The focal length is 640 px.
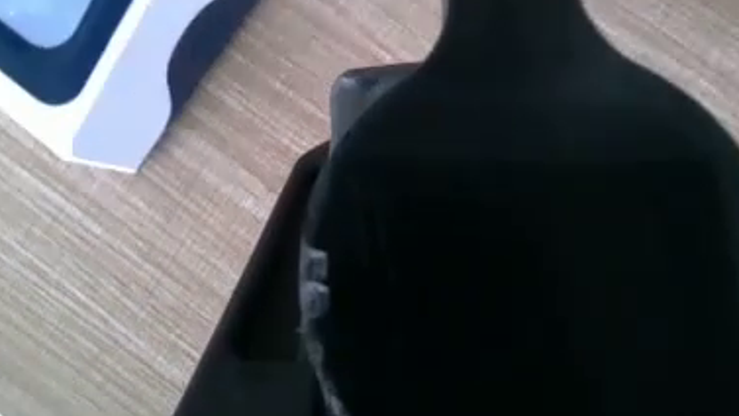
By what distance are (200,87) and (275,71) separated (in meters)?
0.028

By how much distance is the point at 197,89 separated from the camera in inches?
9.13

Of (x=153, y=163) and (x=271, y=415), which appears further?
(x=153, y=163)

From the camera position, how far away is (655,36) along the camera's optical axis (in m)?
0.213

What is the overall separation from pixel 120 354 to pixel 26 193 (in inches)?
2.77

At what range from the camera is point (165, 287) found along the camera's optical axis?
0.238 metres

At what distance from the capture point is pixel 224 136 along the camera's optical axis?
0.764 ft

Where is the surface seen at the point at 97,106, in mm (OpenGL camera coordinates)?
(-74, 28, -176)

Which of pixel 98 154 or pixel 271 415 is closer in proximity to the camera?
pixel 271 415

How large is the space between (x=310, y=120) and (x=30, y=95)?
0.090 metres

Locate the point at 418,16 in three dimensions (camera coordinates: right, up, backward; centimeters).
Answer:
(1.8, 6.7, -22.3)

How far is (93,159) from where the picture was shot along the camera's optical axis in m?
0.192

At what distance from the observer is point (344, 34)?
22.6 centimetres

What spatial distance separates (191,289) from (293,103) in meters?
0.078

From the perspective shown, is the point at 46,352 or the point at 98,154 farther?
the point at 46,352

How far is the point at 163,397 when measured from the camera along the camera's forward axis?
0.786 ft

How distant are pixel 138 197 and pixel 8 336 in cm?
7.5

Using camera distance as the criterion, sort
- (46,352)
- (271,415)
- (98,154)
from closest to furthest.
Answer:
(271,415)
(98,154)
(46,352)

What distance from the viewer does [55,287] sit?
0.244 meters

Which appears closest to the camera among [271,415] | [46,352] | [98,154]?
[271,415]

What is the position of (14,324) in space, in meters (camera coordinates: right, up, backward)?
(-0.134, -0.044, -0.246)

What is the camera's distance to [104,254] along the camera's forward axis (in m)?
0.240

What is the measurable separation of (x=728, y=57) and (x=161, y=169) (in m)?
0.201
